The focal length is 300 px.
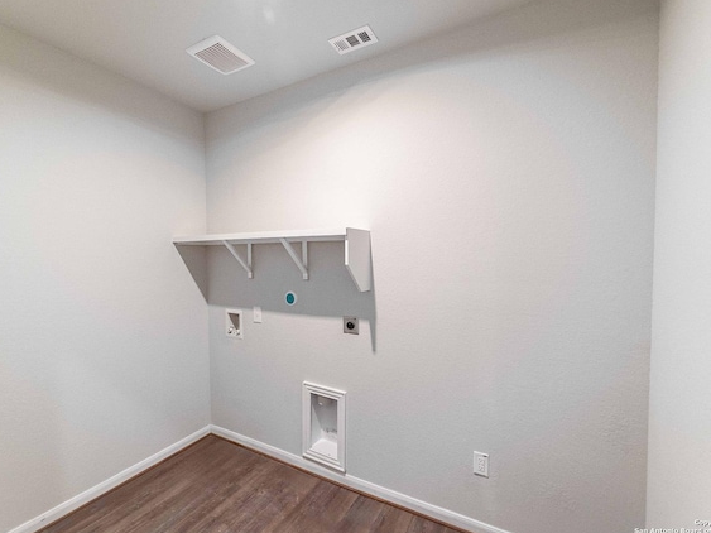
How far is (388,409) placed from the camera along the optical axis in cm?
179

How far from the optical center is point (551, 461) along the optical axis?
4.67 ft

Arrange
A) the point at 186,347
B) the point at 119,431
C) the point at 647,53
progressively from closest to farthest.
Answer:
the point at 647,53
the point at 119,431
the point at 186,347

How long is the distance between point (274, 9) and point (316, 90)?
1.84 ft

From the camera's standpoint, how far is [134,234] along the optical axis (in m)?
2.00

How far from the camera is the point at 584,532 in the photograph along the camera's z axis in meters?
1.37

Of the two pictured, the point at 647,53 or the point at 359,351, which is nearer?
the point at 647,53

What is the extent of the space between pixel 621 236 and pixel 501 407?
0.94m

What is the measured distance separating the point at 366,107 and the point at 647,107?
4.19 ft

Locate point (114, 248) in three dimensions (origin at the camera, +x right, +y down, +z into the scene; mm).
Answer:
(-1555, -116, 1895)

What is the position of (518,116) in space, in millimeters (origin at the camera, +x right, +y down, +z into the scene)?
(771, -711, 1456)

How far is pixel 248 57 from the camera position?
177 cm

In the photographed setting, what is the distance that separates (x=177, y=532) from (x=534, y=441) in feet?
6.17

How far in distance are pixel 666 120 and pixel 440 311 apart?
3.79 ft

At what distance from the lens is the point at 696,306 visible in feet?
3.00

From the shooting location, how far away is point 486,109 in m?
1.52

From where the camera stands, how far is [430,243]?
1.66 m

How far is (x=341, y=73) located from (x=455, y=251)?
1.31m

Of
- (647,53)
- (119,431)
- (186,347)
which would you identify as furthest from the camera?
(186,347)

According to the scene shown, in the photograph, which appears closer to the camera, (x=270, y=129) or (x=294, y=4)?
(x=294, y=4)

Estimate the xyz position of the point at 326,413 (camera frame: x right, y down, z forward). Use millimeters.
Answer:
(-207, 1031, 2106)

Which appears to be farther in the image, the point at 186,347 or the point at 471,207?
the point at 186,347

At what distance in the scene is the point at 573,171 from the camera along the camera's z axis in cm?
136
